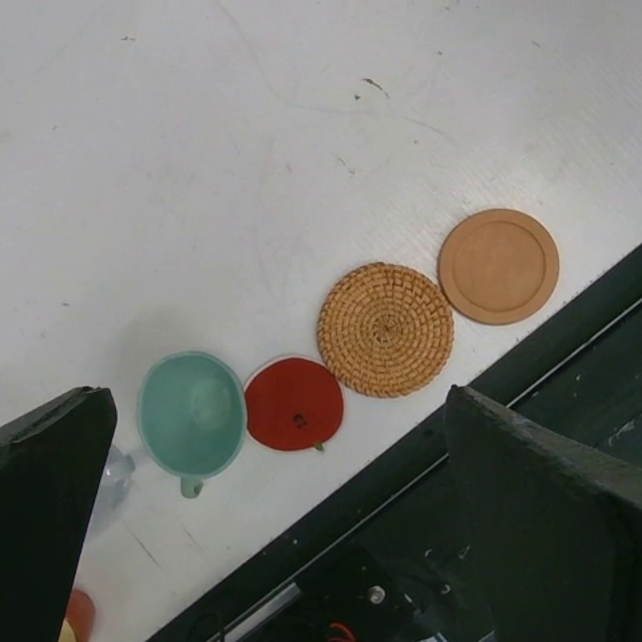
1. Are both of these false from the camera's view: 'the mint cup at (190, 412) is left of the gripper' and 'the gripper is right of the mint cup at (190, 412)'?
No
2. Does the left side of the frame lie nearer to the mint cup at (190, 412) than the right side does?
Yes
